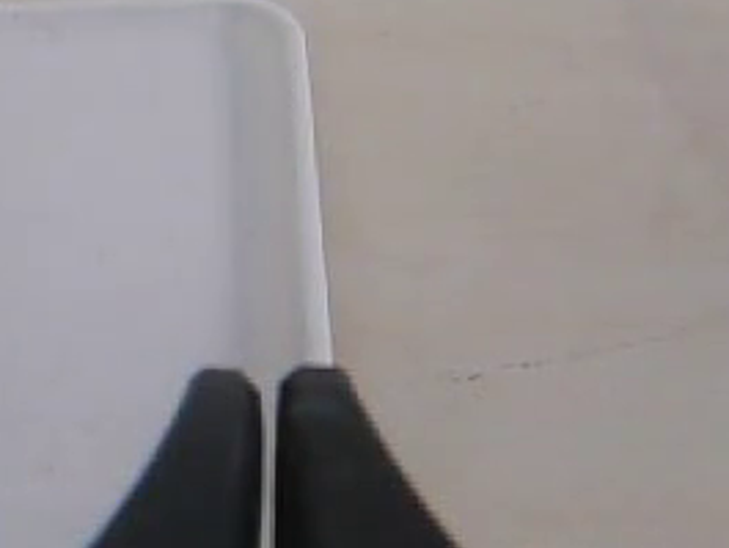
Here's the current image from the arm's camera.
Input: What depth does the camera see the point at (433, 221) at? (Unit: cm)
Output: 40cm
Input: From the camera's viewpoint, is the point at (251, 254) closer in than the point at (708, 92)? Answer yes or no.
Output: yes
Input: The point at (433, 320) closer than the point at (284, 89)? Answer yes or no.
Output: yes
